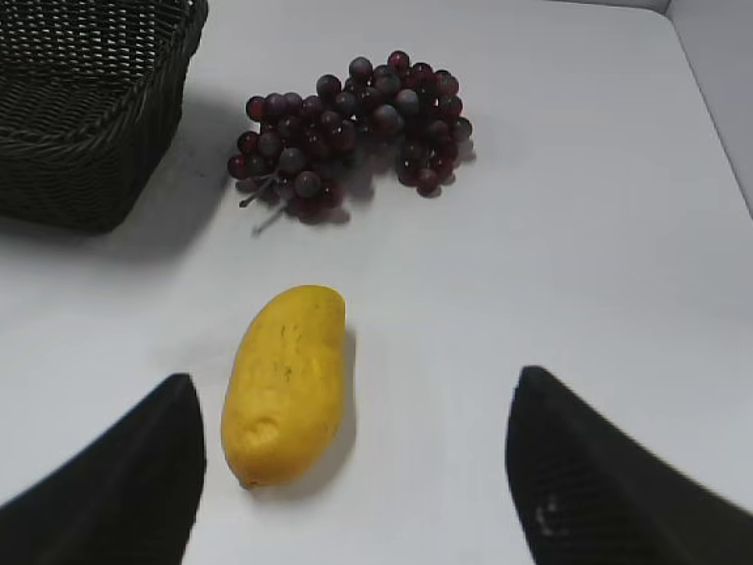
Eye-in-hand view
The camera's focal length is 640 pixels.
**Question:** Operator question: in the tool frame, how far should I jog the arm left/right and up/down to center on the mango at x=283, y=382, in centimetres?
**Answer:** 3.6 cm left, 10.4 cm down.

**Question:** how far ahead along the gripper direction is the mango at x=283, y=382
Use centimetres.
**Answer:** 17.7 cm.

